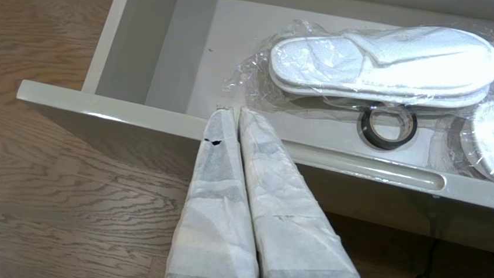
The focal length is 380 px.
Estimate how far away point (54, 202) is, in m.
0.933
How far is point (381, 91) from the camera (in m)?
0.471
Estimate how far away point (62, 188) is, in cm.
94.0
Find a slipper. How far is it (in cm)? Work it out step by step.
Location: (428, 66)
Opposite edges: (382, 101), (388, 31)
Size in pixels = √((388 − 382)² + (101 − 31)²) = 70 px
True size ≈ 9.4 cm
Distance from the camera = focal length × true size ÷ size in pixels = 380 × 9.4 ÷ 70 = 51.0 cm
